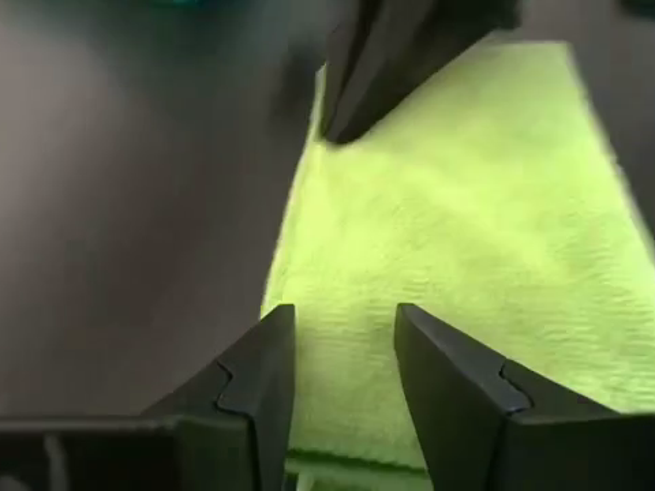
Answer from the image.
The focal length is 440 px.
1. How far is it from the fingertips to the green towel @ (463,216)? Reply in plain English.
Distance from the claw tips to the green towel @ (463,216) is estimated at 61 mm.
